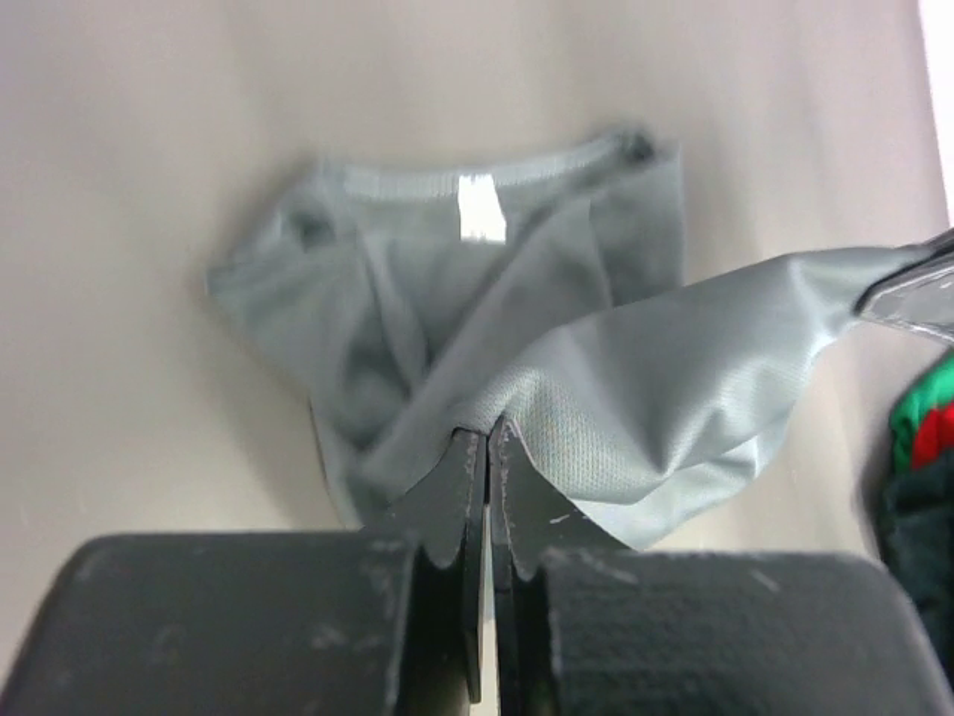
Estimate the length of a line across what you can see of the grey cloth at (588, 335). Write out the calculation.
True span ≈ 20.9 cm
Edges: (218, 301), (815, 356)
Span in pixels = √((815 − 218)² + (356 − 301)²) = 600 px
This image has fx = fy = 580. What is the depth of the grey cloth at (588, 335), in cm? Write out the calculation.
Depth = focal length × true span ÷ span in pixels = 580 × 20.9 ÷ 600 = 20.2 cm
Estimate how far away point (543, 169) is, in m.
0.278
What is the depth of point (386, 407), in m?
0.232
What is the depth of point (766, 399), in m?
0.198
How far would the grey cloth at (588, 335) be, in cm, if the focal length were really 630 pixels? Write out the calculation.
Depth = focal length × true span ÷ span in pixels = 630 × 20.9 ÷ 600 = 21.9 cm
